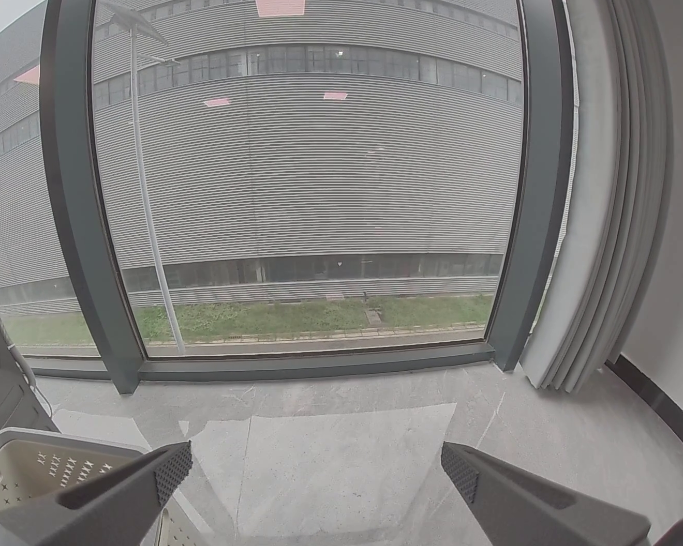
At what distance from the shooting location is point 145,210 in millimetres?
719

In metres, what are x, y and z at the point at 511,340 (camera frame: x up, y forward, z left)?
(-0.243, 0.941, -0.665)

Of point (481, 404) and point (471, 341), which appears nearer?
point (481, 404)

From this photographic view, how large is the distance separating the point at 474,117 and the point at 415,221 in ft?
1.35

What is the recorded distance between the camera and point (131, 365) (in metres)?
0.76

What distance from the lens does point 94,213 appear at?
2.048 ft

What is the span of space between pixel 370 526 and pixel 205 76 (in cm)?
123.8

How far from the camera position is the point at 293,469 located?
571 millimetres

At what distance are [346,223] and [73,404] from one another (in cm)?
121.7

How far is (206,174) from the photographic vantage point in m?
0.73

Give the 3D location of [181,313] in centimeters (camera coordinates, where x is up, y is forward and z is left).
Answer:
(-13.1, 84.6, 56.3)

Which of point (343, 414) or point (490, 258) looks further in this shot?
point (490, 258)

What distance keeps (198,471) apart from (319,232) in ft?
2.55

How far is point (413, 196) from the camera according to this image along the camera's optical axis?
861 millimetres

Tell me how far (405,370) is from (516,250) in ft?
2.04

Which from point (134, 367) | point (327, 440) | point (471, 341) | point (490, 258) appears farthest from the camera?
point (471, 341)

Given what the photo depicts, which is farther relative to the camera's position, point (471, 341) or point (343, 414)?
point (471, 341)

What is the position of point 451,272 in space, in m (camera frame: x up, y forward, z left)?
(0.007, 0.973, -0.405)

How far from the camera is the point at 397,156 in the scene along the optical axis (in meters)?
0.81

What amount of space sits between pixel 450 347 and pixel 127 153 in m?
1.38

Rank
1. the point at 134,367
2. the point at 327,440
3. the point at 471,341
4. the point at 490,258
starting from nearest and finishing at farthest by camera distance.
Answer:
the point at 327,440 < the point at 134,367 < the point at 490,258 < the point at 471,341

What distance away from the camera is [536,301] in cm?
87.1

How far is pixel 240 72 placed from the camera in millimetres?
655
